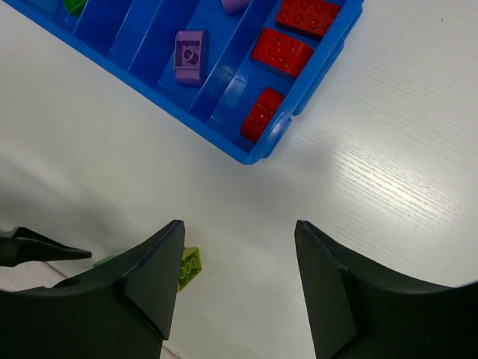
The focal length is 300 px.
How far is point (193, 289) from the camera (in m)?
0.385
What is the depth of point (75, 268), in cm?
42.7
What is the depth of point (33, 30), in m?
0.406
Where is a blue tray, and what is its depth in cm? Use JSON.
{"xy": [127, 35], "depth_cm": 36.8}
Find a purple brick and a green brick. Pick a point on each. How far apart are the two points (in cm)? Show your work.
Purple brick: at (191, 43), depth ~ 32.6 cm
Green brick: at (191, 267), depth ~ 35.5 cm
Difference across the image ~ 25.8 cm
Depth difference = 35.5 - 32.6 = 2.9 cm
Total distance = sqrt(difference across the image**2 + depth difference**2) = sqrt(25.8**2 + 2.9**2) = 26.0 cm
